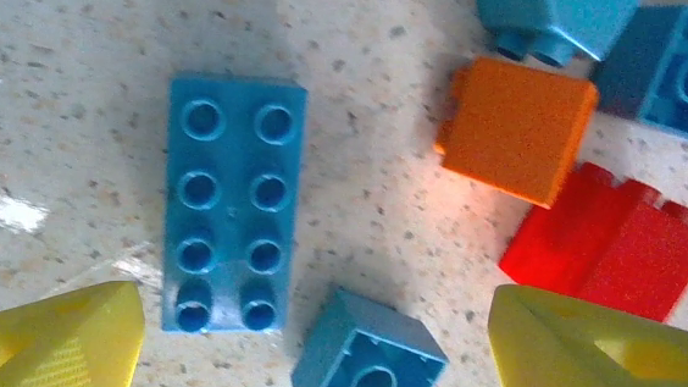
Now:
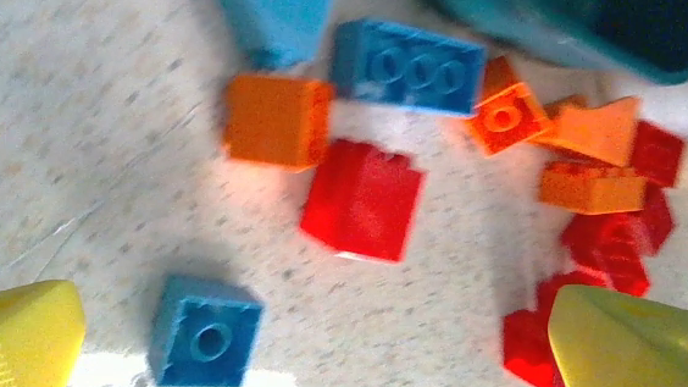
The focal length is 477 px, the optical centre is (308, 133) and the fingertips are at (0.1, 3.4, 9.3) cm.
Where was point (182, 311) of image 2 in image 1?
[350, 343]
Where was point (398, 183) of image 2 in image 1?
[673, 248]
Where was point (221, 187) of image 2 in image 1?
[418, 195]
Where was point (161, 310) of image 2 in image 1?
[319, 322]
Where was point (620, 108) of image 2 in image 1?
out of view
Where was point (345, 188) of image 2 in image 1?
[594, 237]
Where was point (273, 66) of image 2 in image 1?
[534, 55]
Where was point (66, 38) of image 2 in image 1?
out of view
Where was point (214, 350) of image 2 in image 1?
out of view
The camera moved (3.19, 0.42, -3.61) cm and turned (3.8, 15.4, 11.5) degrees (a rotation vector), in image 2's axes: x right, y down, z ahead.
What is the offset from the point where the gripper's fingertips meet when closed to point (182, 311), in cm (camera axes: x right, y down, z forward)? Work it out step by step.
In image 1: (350, 343)
Lens distortion: small
With the camera's turn undone = (350, 343) rotated by (-3.8, -15.4, -11.5) degrees = (267, 382)
Shift in x = 267 − 182 = 85 px
Pixels from centre = 267 − 308 = -41 px
Depth = (focal length × move right − pixels from centre × move ahead) ÷ shift = (477 × 3.19 − (-41) × (-3.61)) ÷ 85 = (1521.63 − 148.01) ÷ 85 = 1373.62 ÷ 85 = 16.2 cm
Right of the camera = (x − centre x) × depth ÷ focal length = (182 − 308) × 16.2 ÷ 477 = -4.3 cm
Down from the camera = (y − centre y) × depth ÷ focal length = (311 − 133) × 16.2 ÷ 477 = 6.0 cm
From the fingertips = (right, down, depth) − fingertips = (-4.3, 6.0, 16.2) − (0.1, 3.4, 9.3) = (-4.4, 2.6, 6.9) cm
If I closed now, would that point be between the fingertips? no
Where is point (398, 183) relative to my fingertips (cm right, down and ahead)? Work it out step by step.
In image 1: (673, 248)
Lens distortion: small
With the camera's turn undone = (673, 248) rotated by (-3.8, -15.4, -11.5) degrees = (520, 209)
Shift in x = 520 − 398 = 122 px
Pixels from centre = 520 − 308 = 212 px
Depth = (focal length × move right − pixels from centre × move ahead) ÷ shift = (477 × 3.19 − 212 × (-3.61)) ÷ 122 = (1521.63 − (-765.32)) ÷ 122 = 2286.95 ÷ 122 = 18.7 cm
Right of the camera = (x − centre x) × depth ÷ focal length = (398 − 308) × 18.7 ÷ 477 = 3.5 cm
Down from the camera = (y − centre y) × depth ÷ focal length = (183 − 133) × 18.7 ÷ 477 = 2.0 cm
From the fingertips = (right, down, depth) − fingertips = (3.5, 2.0, 18.7) − (0.1, 3.4, 9.3) = (3.4, -1.4, 9.4) cm
If I closed now, would that point be between the fingertips? no
